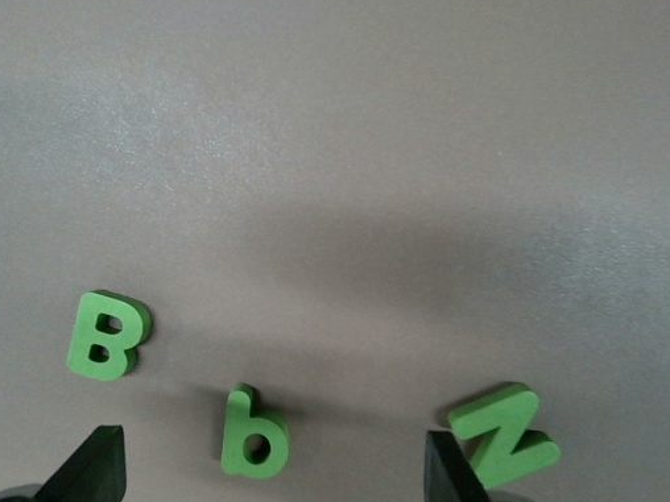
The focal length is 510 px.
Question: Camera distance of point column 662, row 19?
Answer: Point column 662, row 19 is at a depth of 177 mm.

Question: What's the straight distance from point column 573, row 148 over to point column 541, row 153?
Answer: As the crow flies, point column 573, row 148 to point column 541, row 153 is 11 mm.

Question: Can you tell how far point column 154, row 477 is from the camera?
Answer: The depth of point column 154, row 477 is 192 mm.

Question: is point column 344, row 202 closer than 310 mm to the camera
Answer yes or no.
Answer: yes

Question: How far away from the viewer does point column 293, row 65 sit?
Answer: The range from the camera to point column 293, row 65 is 178 mm.

